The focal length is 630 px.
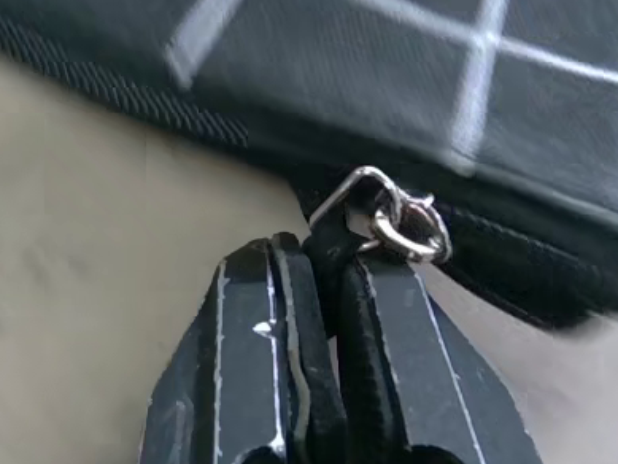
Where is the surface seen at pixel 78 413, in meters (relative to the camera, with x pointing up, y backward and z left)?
(-0.028, -0.094, 0.035)

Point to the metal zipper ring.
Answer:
(390, 216)

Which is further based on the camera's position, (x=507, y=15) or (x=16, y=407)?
(x=507, y=15)

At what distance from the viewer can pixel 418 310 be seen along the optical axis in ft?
0.242

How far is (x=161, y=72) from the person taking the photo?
0.098 meters

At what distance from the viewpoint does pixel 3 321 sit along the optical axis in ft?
0.319

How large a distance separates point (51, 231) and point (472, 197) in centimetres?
6.8

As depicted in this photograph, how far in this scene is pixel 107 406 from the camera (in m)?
0.095

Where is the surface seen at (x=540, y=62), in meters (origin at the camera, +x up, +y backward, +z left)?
(0.030, -0.115, -0.041)

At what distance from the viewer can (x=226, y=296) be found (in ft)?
0.242

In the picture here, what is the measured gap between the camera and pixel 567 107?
0.111 m

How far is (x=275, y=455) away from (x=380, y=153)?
0.051 m

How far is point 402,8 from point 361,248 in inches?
2.06

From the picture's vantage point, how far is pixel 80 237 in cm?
10.3

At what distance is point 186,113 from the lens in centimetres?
9.8

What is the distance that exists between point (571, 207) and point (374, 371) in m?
0.048
